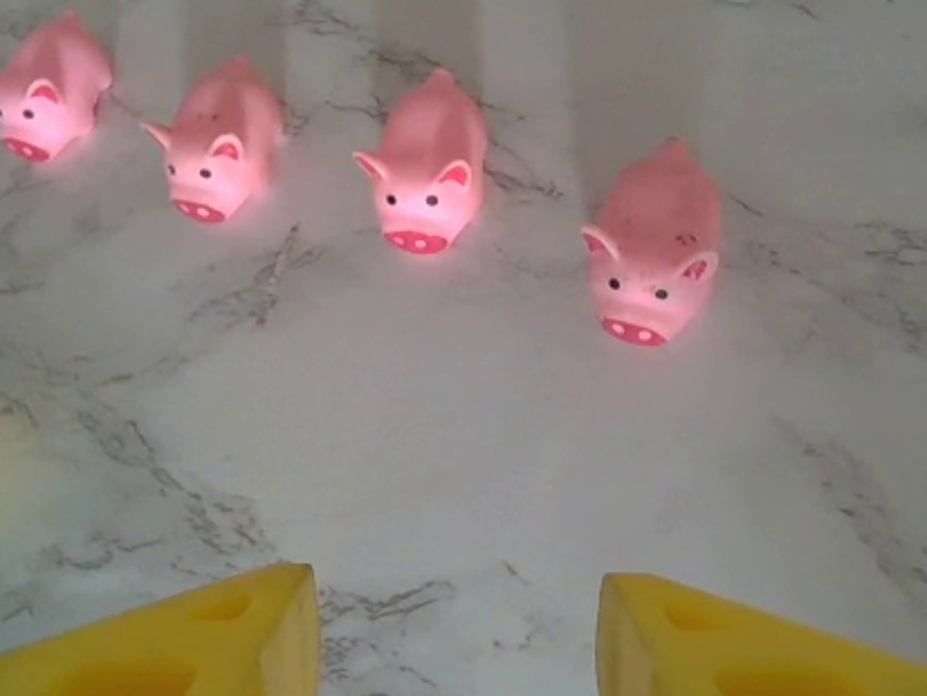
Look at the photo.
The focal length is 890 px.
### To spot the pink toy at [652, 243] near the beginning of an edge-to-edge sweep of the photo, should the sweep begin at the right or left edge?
right

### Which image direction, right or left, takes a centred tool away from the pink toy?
left

